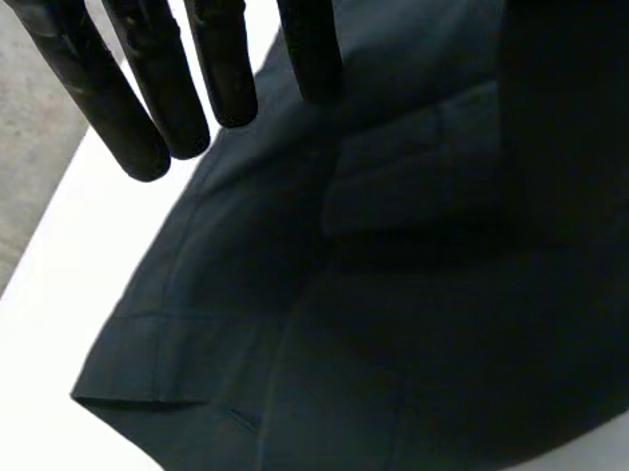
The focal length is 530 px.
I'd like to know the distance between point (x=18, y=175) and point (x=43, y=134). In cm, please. Approximately 5.3 centimeters.
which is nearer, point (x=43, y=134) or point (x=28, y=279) Point (x=28, y=279).
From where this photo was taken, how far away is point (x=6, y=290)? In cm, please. Approximately 48.9 centimeters.
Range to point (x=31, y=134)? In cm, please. Approximately 52.6 centimeters.
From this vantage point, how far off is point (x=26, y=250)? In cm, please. Approximately 50.7 centimeters.
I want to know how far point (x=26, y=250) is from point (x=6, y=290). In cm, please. Approximately 4.3 centimeters.
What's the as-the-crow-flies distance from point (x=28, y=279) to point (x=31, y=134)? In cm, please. Approximately 16.0 centimeters.
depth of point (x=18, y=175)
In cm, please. Approximately 51.3 centimeters.
